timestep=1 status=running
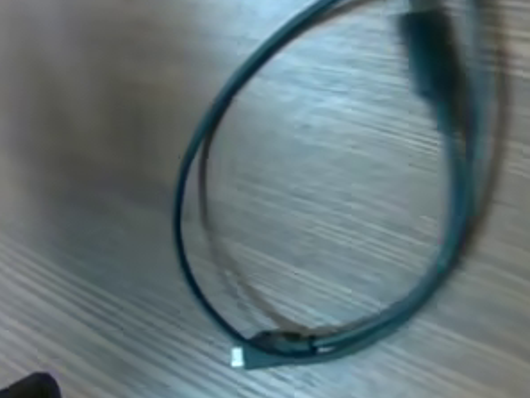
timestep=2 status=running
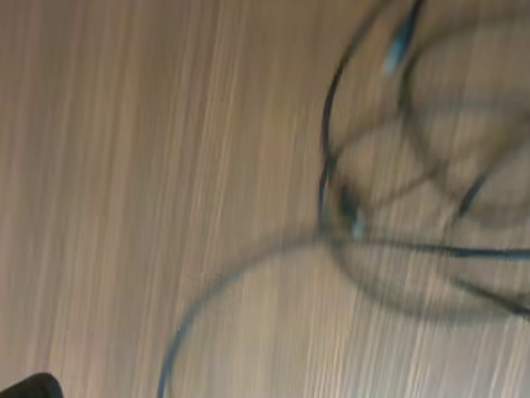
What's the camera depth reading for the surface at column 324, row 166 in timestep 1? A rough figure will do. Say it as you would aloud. twenty-one centimetres
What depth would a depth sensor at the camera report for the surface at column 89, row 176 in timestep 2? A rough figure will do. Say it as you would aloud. forty-seven centimetres
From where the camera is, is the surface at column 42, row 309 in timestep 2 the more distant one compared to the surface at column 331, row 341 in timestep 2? yep
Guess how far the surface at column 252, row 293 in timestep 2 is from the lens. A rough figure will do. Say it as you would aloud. thirty-eight centimetres
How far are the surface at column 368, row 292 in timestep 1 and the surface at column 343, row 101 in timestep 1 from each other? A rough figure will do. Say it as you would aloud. seven centimetres
